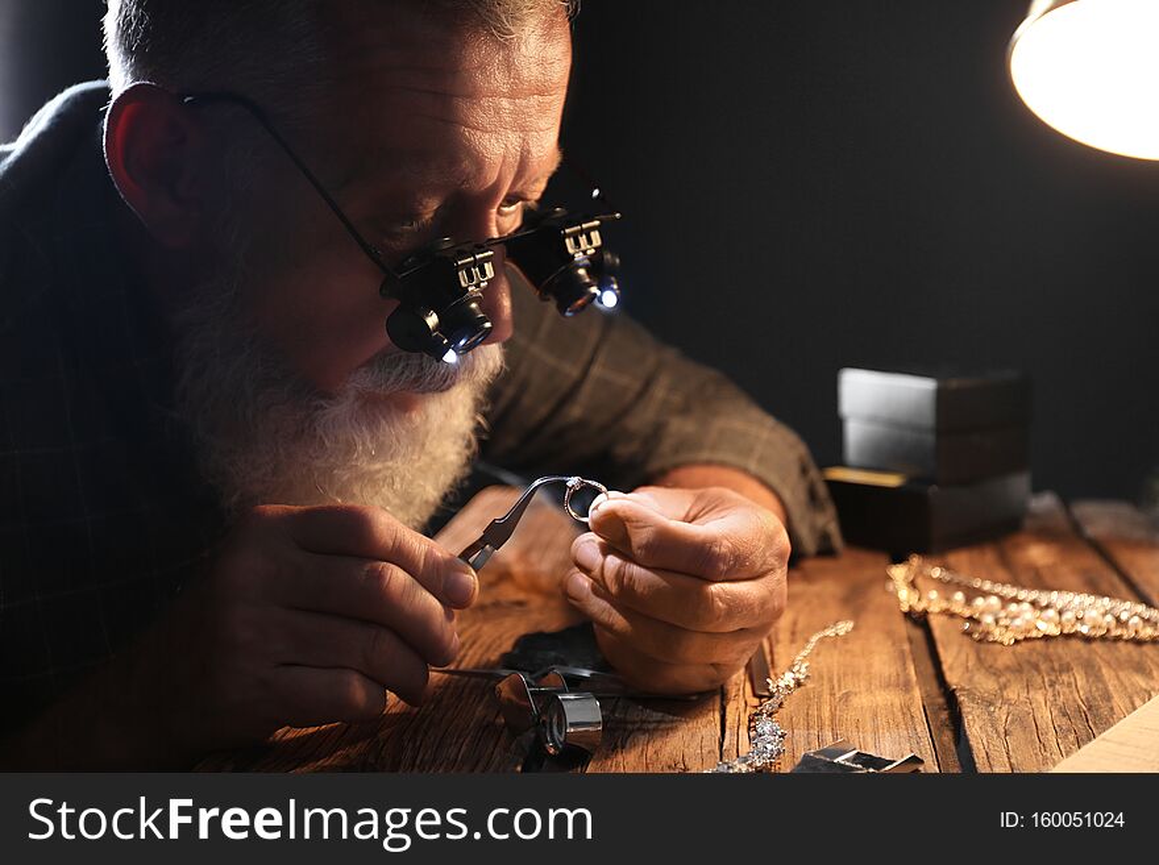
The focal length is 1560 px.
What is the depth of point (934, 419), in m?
0.83
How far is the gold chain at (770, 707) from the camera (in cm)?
55.6
